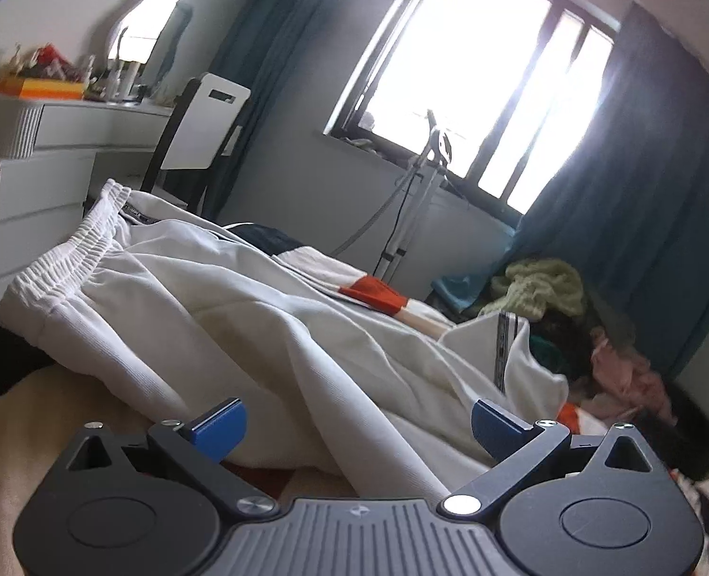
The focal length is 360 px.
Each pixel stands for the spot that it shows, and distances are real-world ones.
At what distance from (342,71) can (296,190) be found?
2.302 feet

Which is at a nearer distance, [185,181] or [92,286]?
[92,286]

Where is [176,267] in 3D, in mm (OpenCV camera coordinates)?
(-167, -22, 302)

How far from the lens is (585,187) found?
1.37 m

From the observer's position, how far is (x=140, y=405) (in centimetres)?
20.9

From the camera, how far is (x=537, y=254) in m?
1.49

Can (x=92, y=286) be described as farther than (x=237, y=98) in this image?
No

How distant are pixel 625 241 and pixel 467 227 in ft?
2.69

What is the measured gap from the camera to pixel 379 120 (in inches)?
69.39

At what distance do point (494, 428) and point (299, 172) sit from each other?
5.971ft

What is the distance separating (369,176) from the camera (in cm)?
170.6

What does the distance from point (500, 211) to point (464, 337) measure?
4.469 ft

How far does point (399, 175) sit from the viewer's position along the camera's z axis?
167.0cm

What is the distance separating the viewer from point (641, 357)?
1174 mm

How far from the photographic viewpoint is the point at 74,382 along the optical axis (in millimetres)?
203

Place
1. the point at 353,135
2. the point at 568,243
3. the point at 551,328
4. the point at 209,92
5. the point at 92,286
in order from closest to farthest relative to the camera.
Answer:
the point at 92,286, the point at 209,92, the point at 551,328, the point at 568,243, the point at 353,135

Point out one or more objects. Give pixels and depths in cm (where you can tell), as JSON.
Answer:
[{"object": "white dresser", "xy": [43, 177]}, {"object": "stand", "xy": [418, 196], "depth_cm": 157.3}]

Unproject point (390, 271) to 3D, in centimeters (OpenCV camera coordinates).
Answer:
(17.4, -8.2, 169.8)
